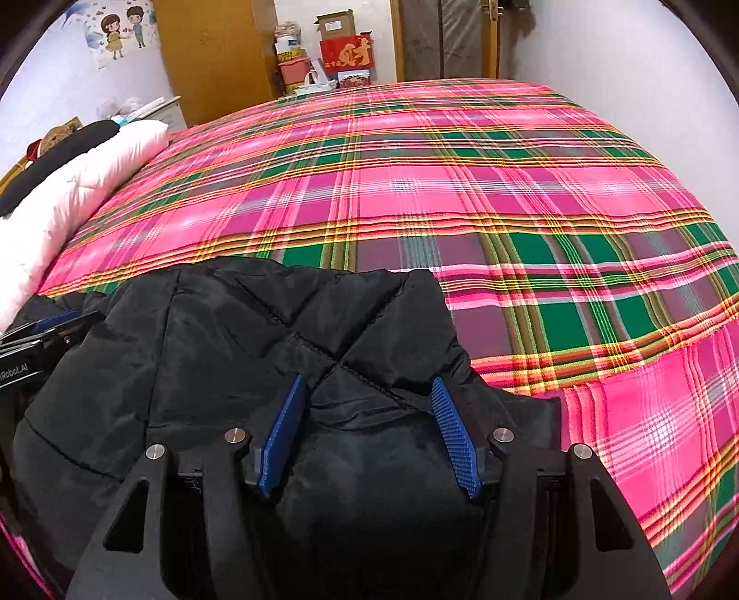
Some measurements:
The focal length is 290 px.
Operator: Figure out whether the black quilted jacket located at column 259, row 351 or the plaid sheet located at column 554, row 208 is nearer the camera.
Robot: The black quilted jacket.
Operator: Which is closer to where the photo was taken from, the spot at pixel column 561, row 137 or the spot at pixel column 340, row 110?
Robot: The spot at pixel column 561, row 137.
Operator: Can you tell how far the spot at pixel column 173, row 120 is from the camera in mm? A rough figure will do.
Robot: 1014 mm.
Operator: Give me the range from the camera to the spot at pixel column 299, row 142. Use mm. A rough figure will do.
Robot: 417 mm.
Operator: Less than 140 mm from the camera: is that where the spot at pixel column 291, row 210 is? Return a boolean.
Robot: False
Operator: What's the camera's distance to the spot at pixel column 527, row 501 in mm? A rough figure will do.
Robot: 46 mm.
